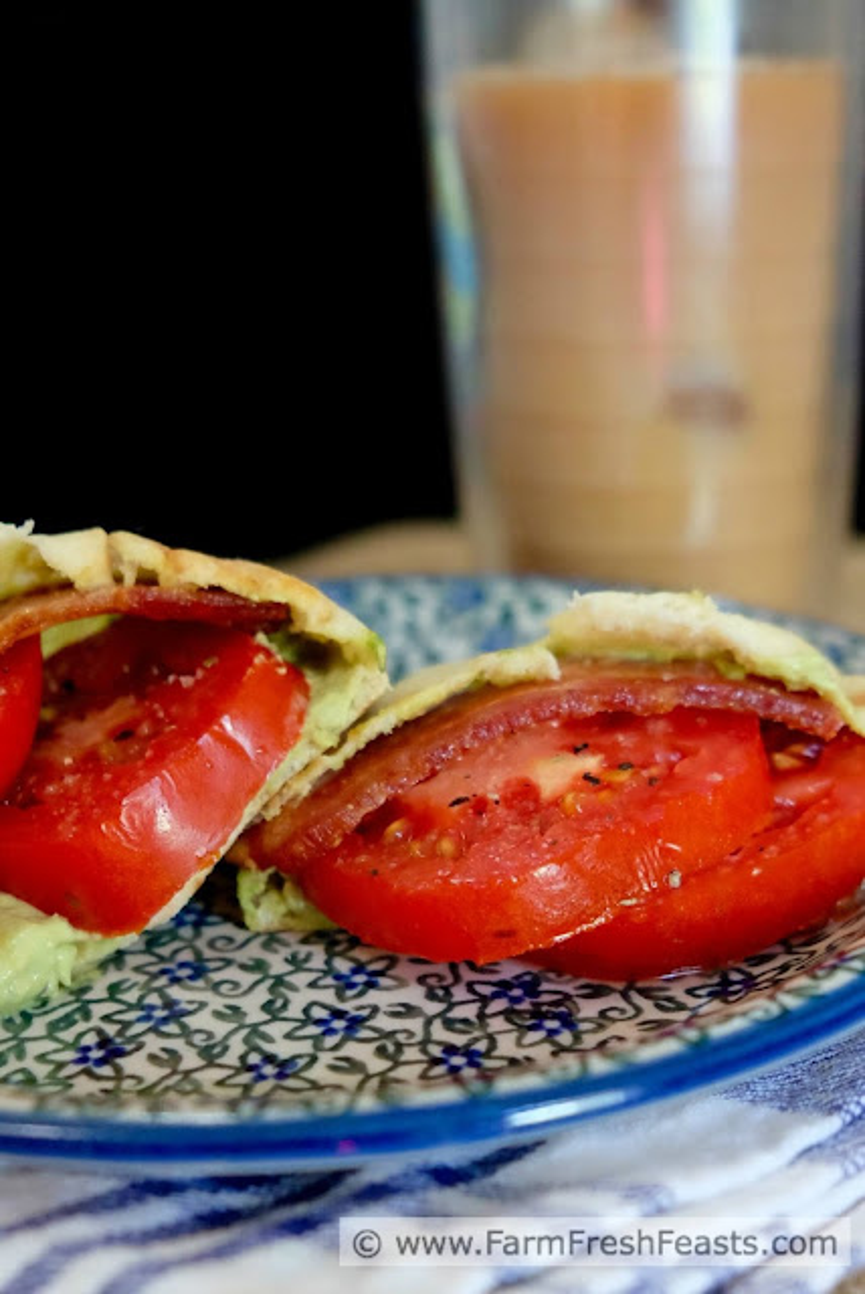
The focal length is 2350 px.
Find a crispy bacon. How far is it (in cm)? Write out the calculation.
Location: (510, 716)
Edge pixels: (243, 844), (831, 704)
Apparent size = sqrt((831 - 243)^2 + (844 - 704)^2) = 604 px
Real size ≈ 8.4 cm
Distance from the camera = focal length * real size / apparent size = 2350 * 8.4 / 604 = 32.7 cm
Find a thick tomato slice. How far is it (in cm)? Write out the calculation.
Location: (546, 832)
Edge pixels: (320, 904), (764, 759)
Apparent size = sqrt((764 - 320)^2 + (904 - 759)^2) = 467 px
Real size ≈ 6.3 cm
Distance from the camera = focal length * real size / apparent size = 2350 * 6.3 / 467 = 31.7 cm
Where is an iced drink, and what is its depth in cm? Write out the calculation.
Location: (655, 318)
Edge pixels: (643, 71), (667, 585)
Apparent size = sqrt((667 - 643)^2 + (585 - 71)^2) = 515 px
Real size ≈ 11.0 cm
Distance from the camera = focal length * real size / apparent size = 2350 * 11.0 / 515 = 50.2 cm
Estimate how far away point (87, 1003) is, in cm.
31.5
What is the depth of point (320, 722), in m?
0.334
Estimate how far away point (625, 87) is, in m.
0.479
